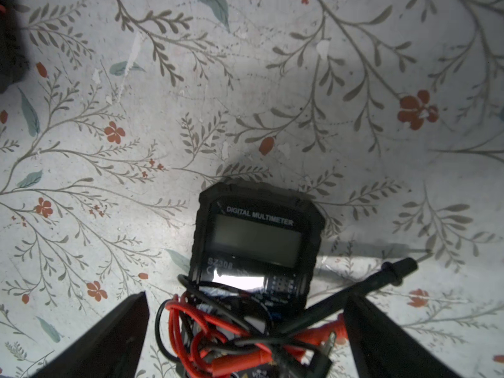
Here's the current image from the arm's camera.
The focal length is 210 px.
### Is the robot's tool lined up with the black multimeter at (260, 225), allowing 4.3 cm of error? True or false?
True.

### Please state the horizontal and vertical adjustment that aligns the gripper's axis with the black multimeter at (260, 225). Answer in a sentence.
In the gripper's own frame, pointing the fingers straight at the black multimeter at (260, 225) calls for a shift of 5 mm to the right and 20 mm up.

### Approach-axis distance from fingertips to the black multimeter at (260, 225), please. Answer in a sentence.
The approach depth from the fingertips to the black multimeter at (260, 225) is about 30 mm.

